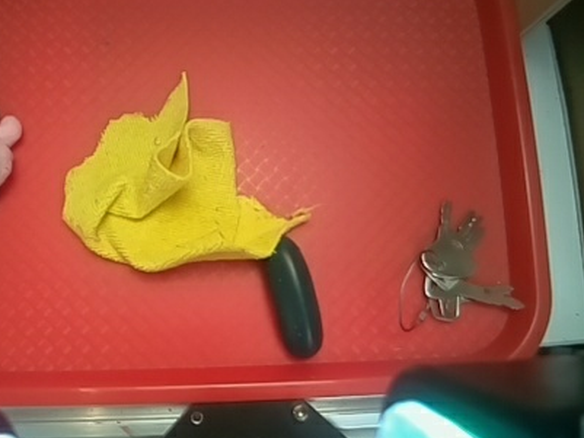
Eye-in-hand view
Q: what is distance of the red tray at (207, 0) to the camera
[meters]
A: 0.32 m
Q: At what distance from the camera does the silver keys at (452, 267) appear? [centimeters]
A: 31 cm
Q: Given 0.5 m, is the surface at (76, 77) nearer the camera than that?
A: Yes
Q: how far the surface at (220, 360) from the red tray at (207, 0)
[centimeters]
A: 23 cm
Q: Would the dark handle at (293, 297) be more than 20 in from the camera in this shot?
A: No
